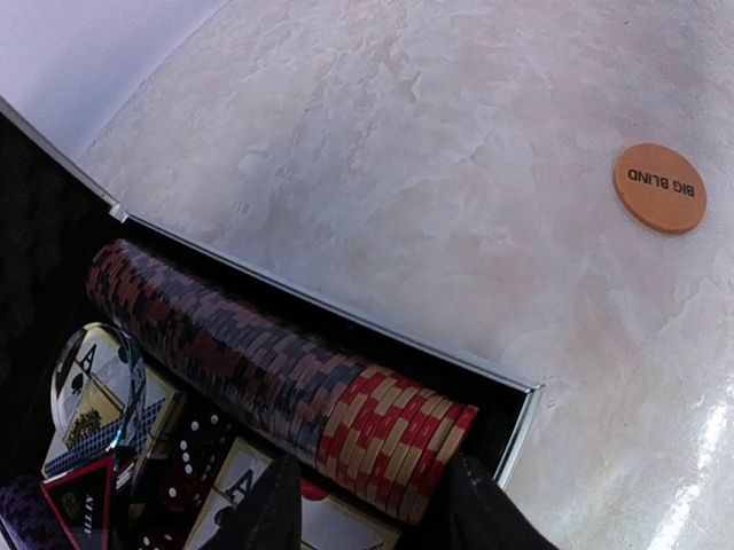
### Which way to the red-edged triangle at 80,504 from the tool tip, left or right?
left

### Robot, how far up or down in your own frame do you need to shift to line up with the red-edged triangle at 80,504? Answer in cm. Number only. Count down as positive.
+5.2

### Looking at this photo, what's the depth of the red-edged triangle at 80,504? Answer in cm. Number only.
12.0

